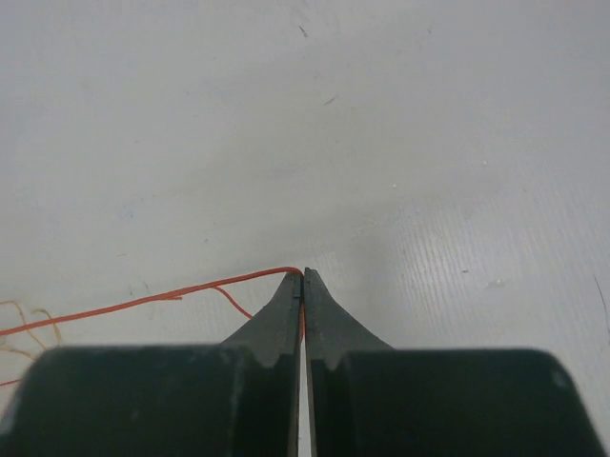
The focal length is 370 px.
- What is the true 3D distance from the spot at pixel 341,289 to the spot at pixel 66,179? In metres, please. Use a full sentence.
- The spot at pixel 66,179 lies at a distance from the spot at pixel 341,289 of about 0.292 metres.
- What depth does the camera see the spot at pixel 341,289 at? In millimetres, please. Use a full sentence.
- From the lens, the spot at pixel 341,289 is about 308 millimetres away.
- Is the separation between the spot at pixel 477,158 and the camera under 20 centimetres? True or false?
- False
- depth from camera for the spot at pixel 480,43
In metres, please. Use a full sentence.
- The spot at pixel 480,43 is at a depth of 0.324 metres.
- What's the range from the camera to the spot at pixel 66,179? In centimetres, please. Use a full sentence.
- The spot at pixel 66,179 lies at roughly 36.6 centimetres from the camera.
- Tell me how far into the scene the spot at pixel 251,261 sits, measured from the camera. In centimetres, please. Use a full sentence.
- In this image, the depth of the spot at pixel 251,261 is roughly 32.3 centimetres.
